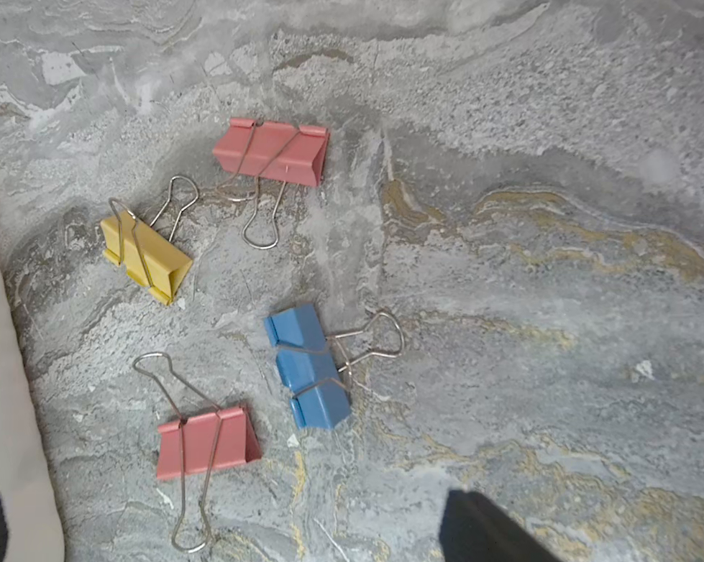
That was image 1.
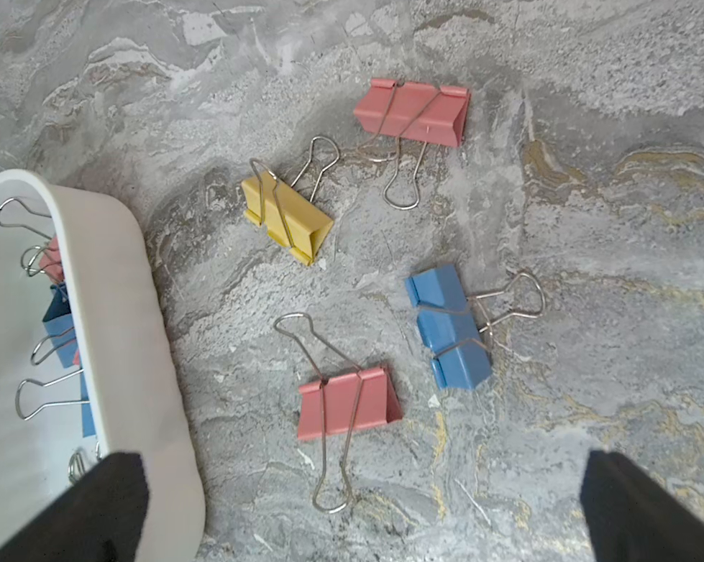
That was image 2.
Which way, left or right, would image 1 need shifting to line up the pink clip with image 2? Right
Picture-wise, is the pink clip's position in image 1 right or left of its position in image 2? Left
